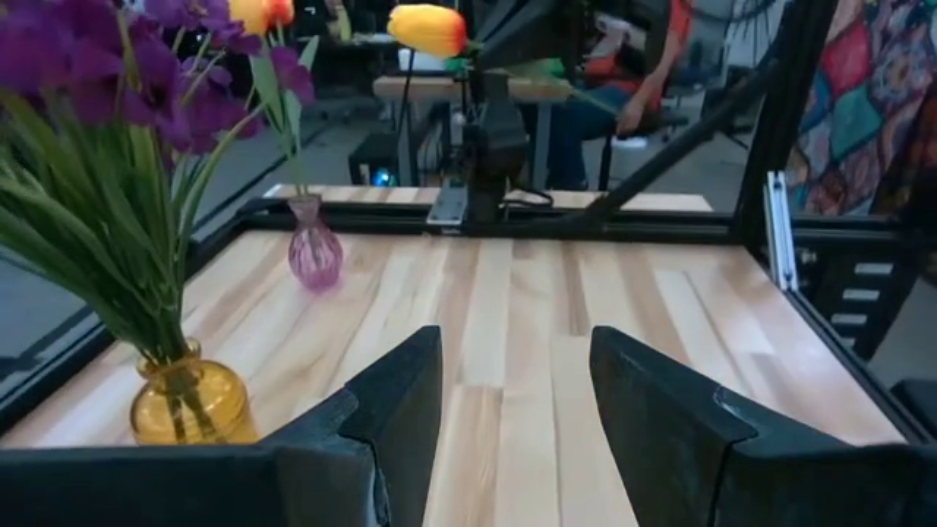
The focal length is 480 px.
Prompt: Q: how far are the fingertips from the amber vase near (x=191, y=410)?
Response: 25.9 centimeters

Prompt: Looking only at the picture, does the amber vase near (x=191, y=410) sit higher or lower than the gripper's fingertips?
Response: lower

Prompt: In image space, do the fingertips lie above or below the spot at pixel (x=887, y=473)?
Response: above

